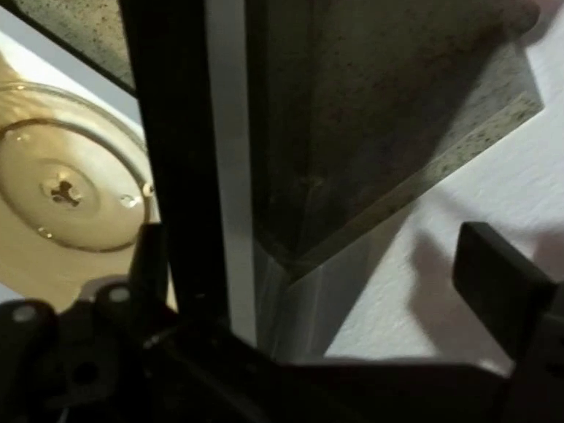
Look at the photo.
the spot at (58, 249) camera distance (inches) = 24.7
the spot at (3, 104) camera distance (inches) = 19.7
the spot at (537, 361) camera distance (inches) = 3.7
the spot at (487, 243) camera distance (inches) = 6.0
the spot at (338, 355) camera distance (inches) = 15.4
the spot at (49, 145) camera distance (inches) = 20.7
